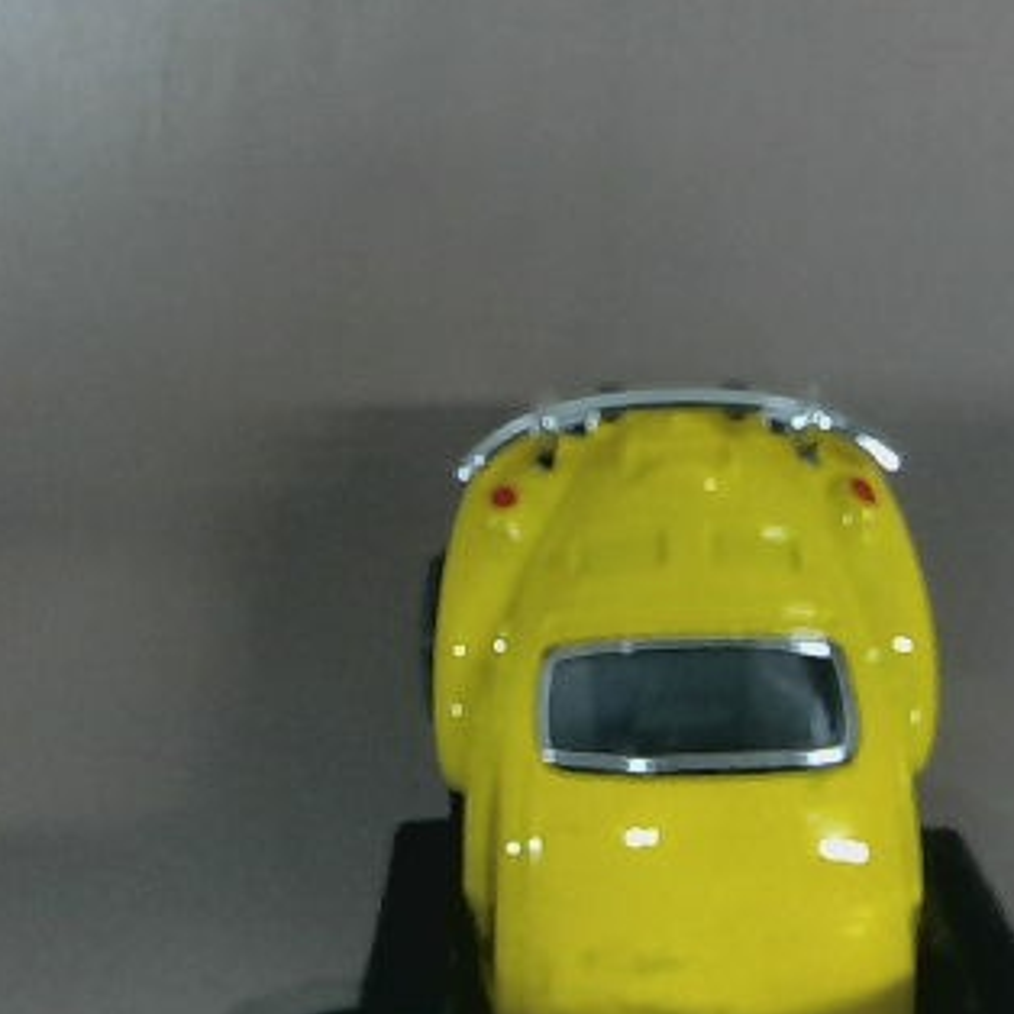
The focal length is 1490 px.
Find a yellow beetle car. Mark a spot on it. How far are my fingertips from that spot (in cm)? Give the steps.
Where the fingertips would meet: at (673, 916), depth ≈ 16.0 cm
Yellow beetle car: at (682, 657), depth ≈ 12.6 cm
Ahead = object depth − fingertip depth = 12.6 − 16.0 = -3.4 cm
Right of the fingertips ≈ -0.2 cm
Down from the fingertips ≈ -3.4 cm
Distance = √(ahead² + right² + down²) = √((-3.4)² + (-0.2)² + (-3.4)²) = 4.8 cm
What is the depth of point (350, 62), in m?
0.168
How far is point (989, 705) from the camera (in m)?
0.177
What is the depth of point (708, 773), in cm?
12.3
